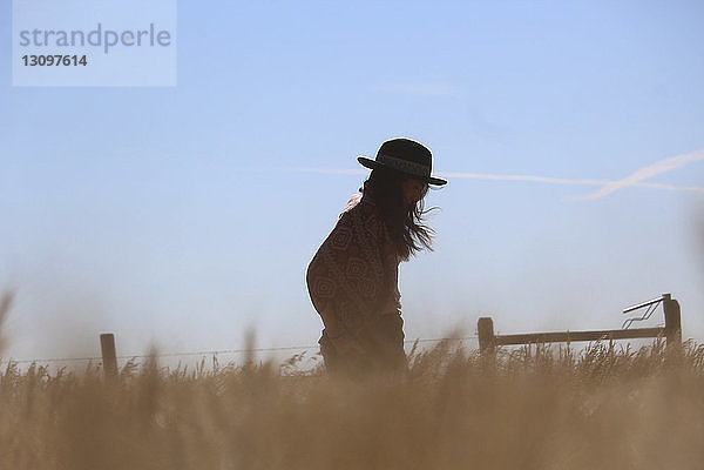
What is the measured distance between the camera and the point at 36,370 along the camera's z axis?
1.82 metres

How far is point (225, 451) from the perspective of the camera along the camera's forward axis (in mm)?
1191

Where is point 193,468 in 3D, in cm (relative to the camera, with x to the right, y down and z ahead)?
(-11, 16, 119)

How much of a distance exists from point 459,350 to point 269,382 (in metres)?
0.16

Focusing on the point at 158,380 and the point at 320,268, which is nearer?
the point at 158,380

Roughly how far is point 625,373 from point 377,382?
2.46 meters

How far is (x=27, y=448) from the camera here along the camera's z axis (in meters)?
1.46

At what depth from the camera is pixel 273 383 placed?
1.37 m

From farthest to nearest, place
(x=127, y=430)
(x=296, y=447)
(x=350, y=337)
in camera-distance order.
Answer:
(x=350, y=337), (x=127, y=430), (x=296, y=447)

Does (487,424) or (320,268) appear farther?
(320,268)

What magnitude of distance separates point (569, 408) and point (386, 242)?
4.12m

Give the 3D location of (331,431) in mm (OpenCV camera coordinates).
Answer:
(-14, 132, 1181)

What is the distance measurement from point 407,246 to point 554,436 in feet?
13.7

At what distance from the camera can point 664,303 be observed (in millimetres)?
20391

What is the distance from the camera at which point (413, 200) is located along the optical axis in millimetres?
5500

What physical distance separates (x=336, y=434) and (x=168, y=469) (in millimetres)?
125

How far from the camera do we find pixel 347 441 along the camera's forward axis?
3.87 ft

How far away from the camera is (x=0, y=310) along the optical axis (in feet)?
5.04

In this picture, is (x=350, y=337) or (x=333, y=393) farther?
(x=350, y=337)

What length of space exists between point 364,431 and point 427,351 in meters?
0.40

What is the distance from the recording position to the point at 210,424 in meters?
1.25

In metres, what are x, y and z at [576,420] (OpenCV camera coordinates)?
(0.18, 0.15, 1.39)

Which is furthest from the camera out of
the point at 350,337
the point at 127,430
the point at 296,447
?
the point at 350,337
